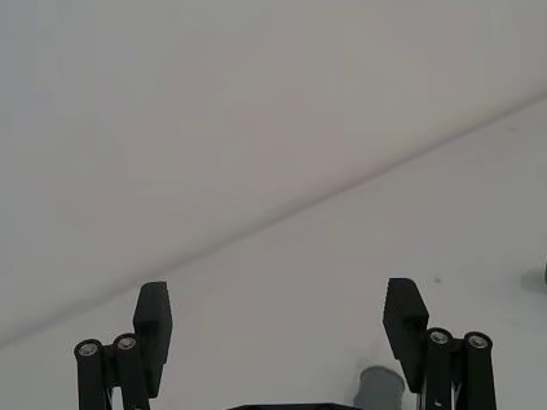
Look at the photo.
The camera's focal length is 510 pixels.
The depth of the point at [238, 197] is 450 mm.
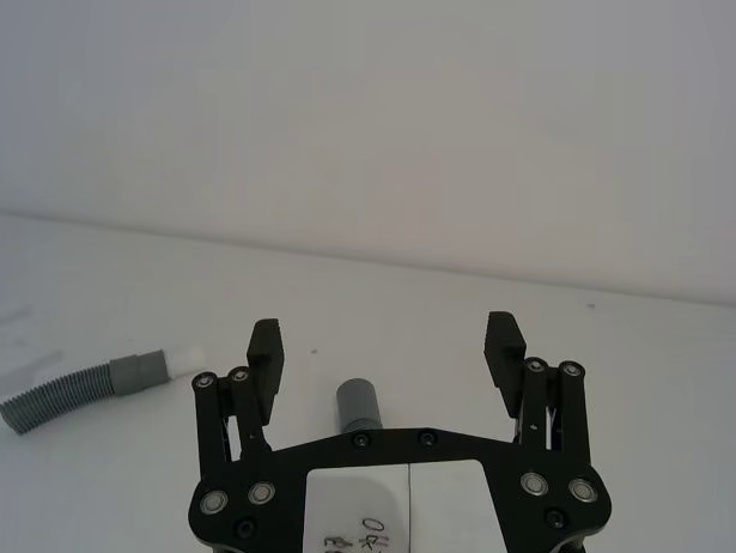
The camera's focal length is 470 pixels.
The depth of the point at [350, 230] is 509 mm.
